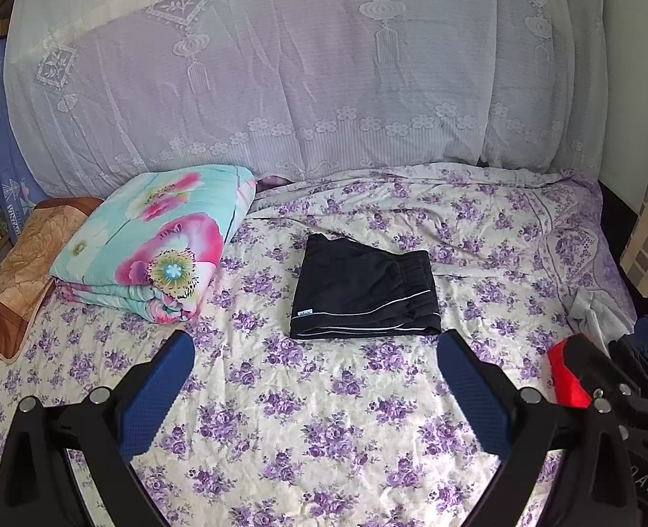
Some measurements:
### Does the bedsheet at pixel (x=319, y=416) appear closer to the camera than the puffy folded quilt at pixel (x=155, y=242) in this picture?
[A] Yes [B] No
A

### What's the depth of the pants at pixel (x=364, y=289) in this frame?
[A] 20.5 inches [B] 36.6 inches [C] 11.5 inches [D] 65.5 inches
A

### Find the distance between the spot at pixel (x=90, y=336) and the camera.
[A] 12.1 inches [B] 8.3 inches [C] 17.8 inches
C

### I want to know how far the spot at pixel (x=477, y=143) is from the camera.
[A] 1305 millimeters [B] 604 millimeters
B

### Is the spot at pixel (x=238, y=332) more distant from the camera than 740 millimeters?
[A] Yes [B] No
B

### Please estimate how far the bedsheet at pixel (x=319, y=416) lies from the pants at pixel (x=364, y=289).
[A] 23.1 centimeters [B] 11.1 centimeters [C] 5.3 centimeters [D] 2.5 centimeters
A

